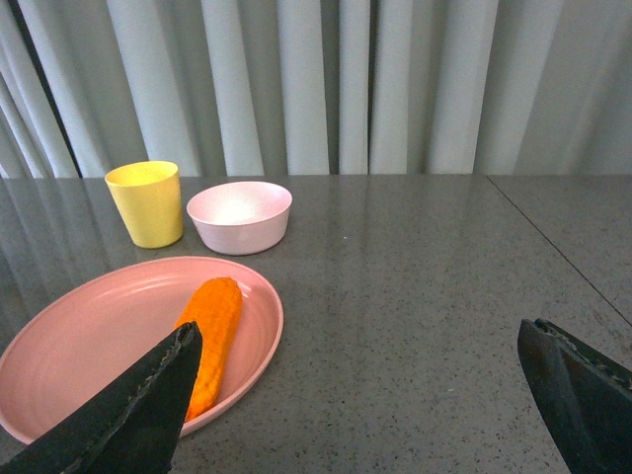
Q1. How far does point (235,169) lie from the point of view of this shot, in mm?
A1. 658mm.

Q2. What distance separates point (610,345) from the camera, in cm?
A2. The depth is 31.5cm.

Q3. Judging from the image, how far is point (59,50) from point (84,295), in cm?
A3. It comes to 40.2cm.

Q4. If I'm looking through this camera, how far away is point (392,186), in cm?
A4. The depth is 60.7cm.

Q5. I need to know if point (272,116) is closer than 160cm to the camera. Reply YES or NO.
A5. YES

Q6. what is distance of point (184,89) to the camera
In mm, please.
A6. Roughly 597mm.

